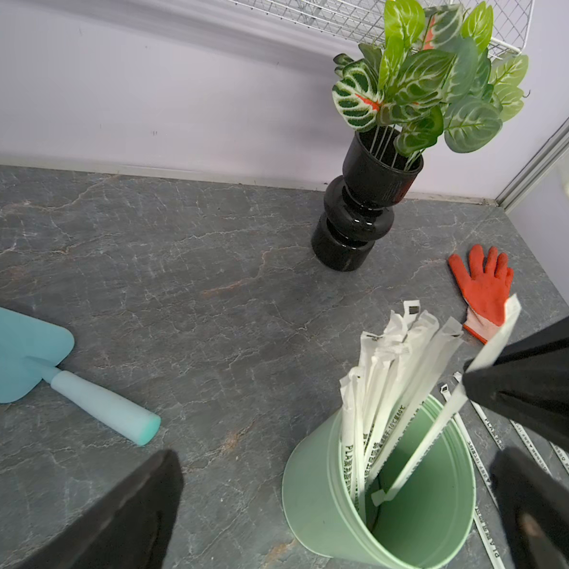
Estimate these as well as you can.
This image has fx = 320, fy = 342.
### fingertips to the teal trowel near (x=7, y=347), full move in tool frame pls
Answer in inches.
You'd move 11.7 inches left, 3.7 inches down and 7.1 inches forward.

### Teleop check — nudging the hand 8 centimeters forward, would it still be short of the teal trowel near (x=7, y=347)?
yes

